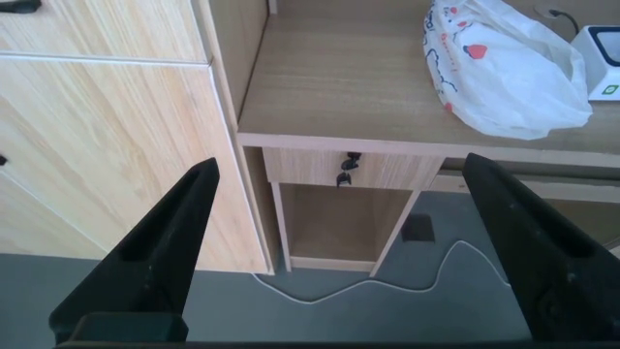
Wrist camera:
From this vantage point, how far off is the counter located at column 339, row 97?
507 millimeters
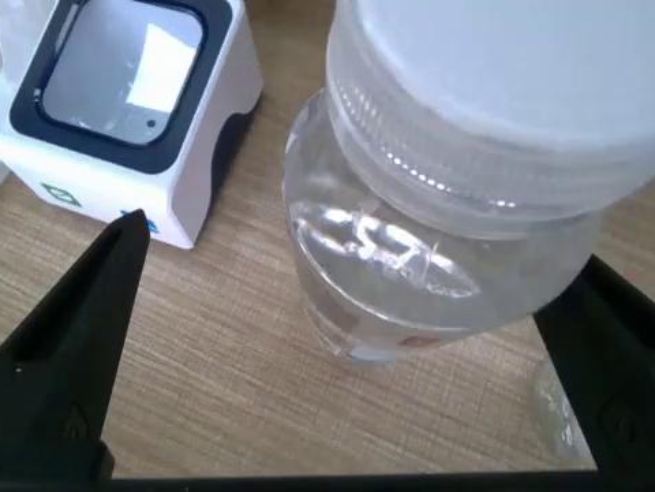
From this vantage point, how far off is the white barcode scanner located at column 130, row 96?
189 millimeters
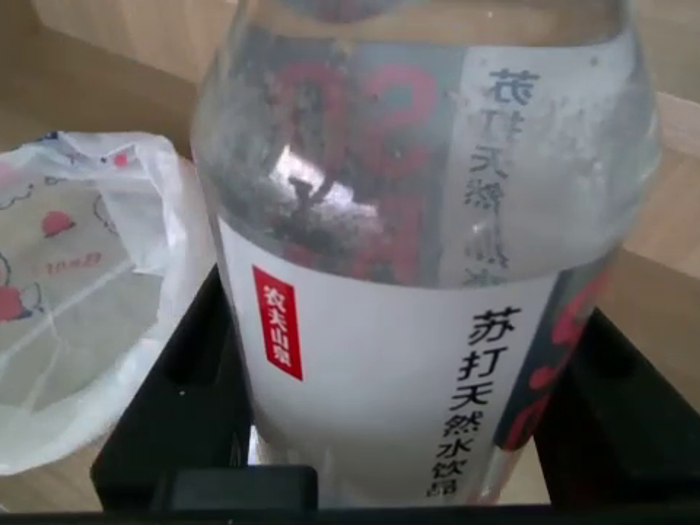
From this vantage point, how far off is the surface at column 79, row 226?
489 millimeters
